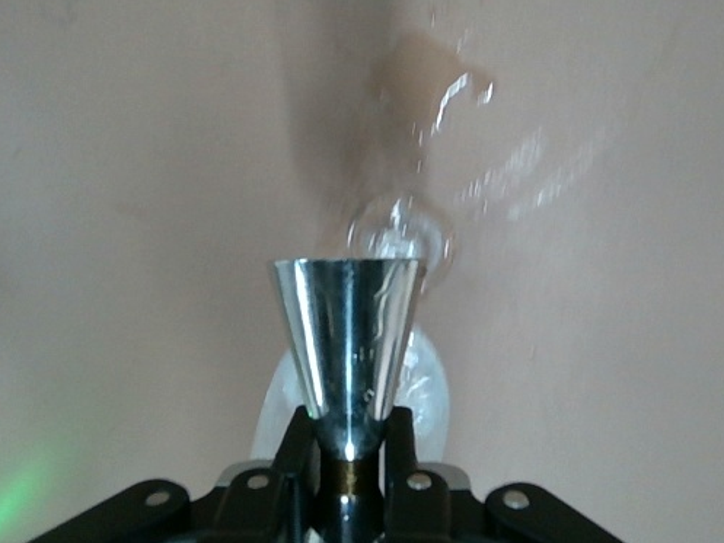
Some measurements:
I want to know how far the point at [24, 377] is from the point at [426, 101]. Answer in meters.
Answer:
~0.424 meters.
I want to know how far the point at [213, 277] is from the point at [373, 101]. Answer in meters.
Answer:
~0.174 meters.
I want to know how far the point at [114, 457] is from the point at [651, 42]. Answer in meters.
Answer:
~0.546 meters.
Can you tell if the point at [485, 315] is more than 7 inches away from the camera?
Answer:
Yes.
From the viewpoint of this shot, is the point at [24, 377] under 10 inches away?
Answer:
No.
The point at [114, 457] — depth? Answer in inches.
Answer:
~21.4 inches.
